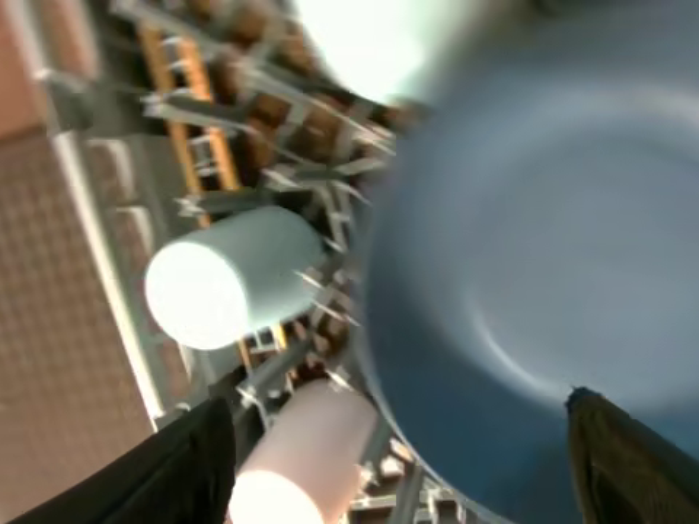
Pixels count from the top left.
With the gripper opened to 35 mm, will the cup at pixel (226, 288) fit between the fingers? No.
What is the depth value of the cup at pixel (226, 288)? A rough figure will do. Roughly 23 cm.
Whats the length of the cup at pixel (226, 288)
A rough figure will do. Roughly 10 cm.
